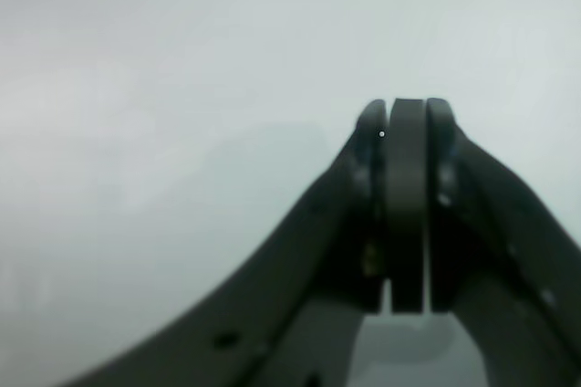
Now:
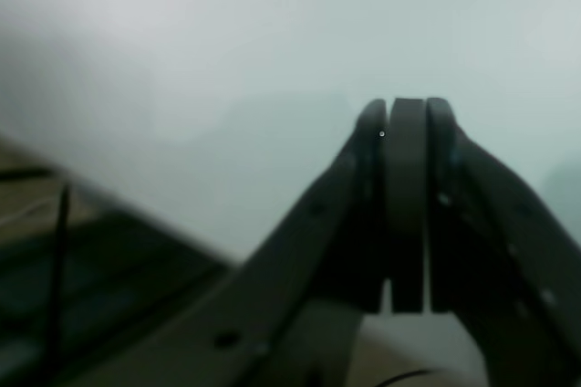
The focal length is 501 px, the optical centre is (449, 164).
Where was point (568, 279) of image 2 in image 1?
on the gripper
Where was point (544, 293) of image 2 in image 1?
on the gripper
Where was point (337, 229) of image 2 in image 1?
on the gripper
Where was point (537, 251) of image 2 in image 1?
on the gripper
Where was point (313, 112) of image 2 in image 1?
out of view
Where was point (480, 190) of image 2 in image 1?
on the gripper
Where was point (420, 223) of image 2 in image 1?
on the gripper
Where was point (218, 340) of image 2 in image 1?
on the gripper
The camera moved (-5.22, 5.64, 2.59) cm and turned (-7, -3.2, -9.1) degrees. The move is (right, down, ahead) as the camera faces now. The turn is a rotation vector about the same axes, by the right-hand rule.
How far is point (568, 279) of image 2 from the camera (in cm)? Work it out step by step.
In image 1: it moves with the camera, so can't triangulate
Estimated depth: about 6.5 cm
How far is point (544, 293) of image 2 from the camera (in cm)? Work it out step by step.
In image 1: it moves with the camera, so can't triangulate
Estimated depth: about 6.3 cm
